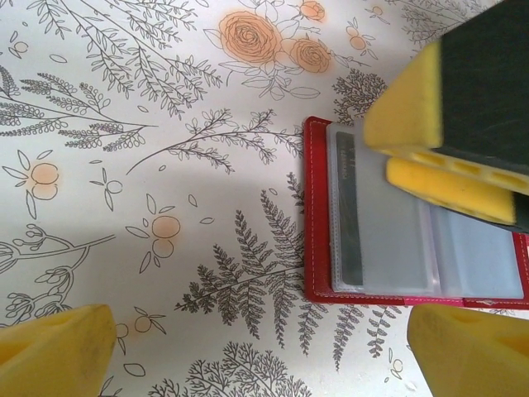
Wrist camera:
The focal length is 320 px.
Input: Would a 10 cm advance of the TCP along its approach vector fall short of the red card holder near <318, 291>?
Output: no
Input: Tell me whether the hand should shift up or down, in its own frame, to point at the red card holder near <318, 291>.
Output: Shift down.
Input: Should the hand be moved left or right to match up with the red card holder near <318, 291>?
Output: My answer: right.
